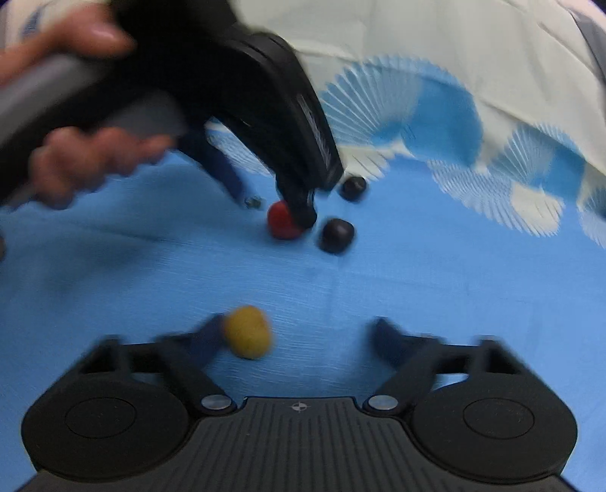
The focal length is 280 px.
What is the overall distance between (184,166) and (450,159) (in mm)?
370

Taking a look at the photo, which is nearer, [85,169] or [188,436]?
[188,436]

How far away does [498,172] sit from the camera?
361 mm

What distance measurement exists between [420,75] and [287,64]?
0.334m

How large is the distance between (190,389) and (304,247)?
158 mm

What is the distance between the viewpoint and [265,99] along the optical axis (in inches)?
3.93

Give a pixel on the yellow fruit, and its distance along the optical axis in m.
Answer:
[248, 332], 0.138 m

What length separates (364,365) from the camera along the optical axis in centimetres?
14.2

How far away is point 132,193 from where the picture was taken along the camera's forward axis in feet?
0.853

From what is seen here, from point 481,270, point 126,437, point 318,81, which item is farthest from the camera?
point 318,81

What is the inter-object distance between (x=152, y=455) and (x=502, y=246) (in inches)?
11.99

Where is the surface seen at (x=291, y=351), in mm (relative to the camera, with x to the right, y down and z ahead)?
(-5, 53, 146)

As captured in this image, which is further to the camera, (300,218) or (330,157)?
(300,218)

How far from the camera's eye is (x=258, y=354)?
0.458 ft

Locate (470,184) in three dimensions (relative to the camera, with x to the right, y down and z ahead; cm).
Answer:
(23.3, -9.5, 32.9)

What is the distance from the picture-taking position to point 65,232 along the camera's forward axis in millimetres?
208

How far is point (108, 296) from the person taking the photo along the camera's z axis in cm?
16.1

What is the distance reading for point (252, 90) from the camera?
0.097m
